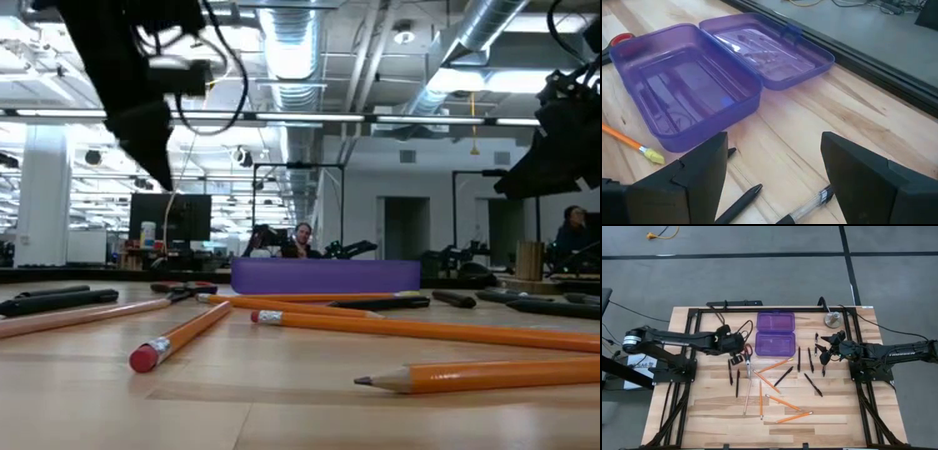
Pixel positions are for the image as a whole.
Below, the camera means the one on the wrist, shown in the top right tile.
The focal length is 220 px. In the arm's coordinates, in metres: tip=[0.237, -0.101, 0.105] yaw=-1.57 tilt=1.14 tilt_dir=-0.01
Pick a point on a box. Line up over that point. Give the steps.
Box: pixel (691, 94)
Going straight down, the gripper lands at: (764, 221)
Gap right in the image ≈ -0.097 m
Gap up in the image ≈ 0.163 m
Image right, in the arm's axes = (cos(yaw), sin(yaw)) = (cos(-1.57), sin(-1.57)) = (0.001, -1.000)
Image up, in the arm's axes = (-sin(yaw), cos(yaw)) = (1.000, 0.001)
Move = gap right × image right + gap up × image up = -0.097 × (0.001, -1.000) + 0.163 × (1.000, 0.001) = (0.163, 0.097) m
New position = tip + move = (0.237, -0.101) + (0.163, 0.097) = (0.400, -0.004) m
Length of the move = √(0.163² + 0.097²) = 0.190 m
Lined up before the move (within 0.02 m)? 0.190 ≥ 0.02, so no
